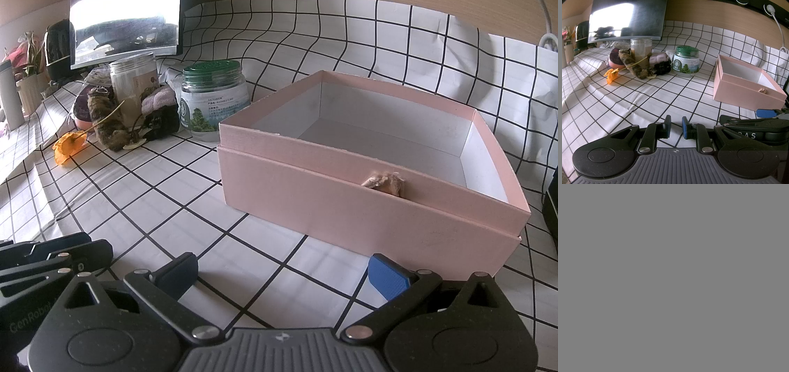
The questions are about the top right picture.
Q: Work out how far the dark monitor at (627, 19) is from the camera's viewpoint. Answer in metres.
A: 0.364 metres
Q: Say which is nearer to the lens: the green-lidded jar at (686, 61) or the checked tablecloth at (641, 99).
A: the checked tablecloth
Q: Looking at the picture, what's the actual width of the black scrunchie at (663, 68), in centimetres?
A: 5.0 centimetres
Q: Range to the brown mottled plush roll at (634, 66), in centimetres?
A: 27.0 centimetres
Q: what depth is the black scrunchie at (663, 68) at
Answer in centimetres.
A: 29.6 centimetres
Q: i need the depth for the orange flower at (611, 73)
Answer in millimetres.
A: 238 millimetres
